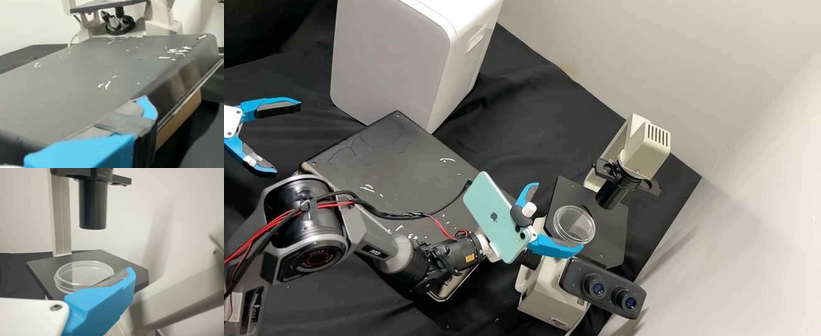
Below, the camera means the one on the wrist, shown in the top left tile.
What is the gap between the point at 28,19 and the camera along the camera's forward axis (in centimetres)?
117.0

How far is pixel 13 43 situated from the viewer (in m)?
1.181

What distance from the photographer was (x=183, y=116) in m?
0.429

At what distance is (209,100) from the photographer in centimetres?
48.5

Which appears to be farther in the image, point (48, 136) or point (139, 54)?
point (139, 54)

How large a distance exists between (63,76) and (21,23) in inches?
35.53

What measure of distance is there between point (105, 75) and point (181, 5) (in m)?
0.513

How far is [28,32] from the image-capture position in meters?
1.196

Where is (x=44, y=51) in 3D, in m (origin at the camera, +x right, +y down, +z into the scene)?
(-0.242, -0.118, 1.065)

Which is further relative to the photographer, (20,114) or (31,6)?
(31,6)

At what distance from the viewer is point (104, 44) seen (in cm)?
51.2

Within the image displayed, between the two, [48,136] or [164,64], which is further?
[164,64]

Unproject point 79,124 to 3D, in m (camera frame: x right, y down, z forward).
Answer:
(-0.026, 0.032, 0.241)

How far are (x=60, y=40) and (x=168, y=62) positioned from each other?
0.826 m

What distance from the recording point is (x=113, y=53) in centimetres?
44.2

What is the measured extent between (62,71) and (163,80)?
0.456ft

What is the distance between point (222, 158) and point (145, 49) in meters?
0.176

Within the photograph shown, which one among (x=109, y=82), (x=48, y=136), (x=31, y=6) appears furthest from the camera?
(x=31, y=6)

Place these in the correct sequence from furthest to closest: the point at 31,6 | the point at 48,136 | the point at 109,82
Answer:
1. the point at 31,6
2. the point at 109,82
3. the point at 48,136

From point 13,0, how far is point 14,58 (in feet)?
0.899

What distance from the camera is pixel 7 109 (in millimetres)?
298

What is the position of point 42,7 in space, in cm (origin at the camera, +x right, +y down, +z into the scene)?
(-26.1, -28.8, 111.3)

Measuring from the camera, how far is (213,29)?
0.755m
